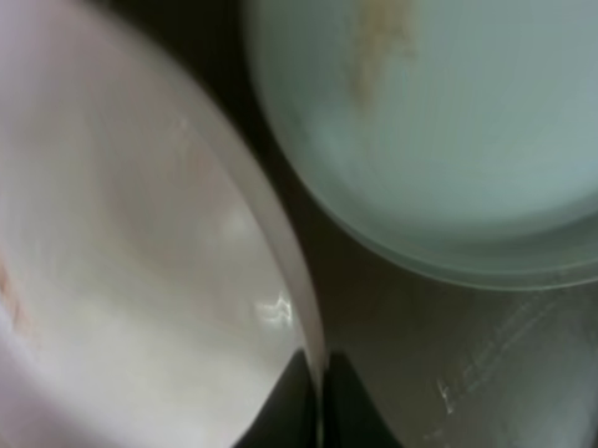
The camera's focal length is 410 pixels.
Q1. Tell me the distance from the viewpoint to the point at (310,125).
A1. 0.191 metres.

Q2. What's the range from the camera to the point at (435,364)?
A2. 0.183 metres.

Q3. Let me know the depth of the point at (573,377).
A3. 0.164 metres.

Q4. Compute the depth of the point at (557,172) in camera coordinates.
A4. 0.157 metres.

